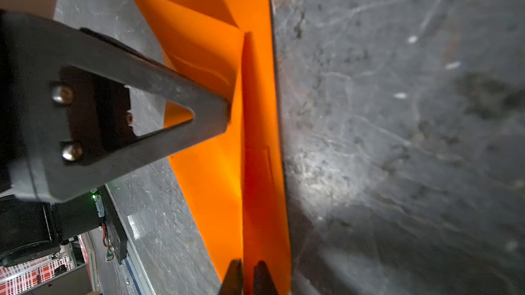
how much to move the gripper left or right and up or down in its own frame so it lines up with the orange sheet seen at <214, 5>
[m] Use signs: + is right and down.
[-0.013, -0.095]
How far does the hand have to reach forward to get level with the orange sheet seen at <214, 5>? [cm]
5.3
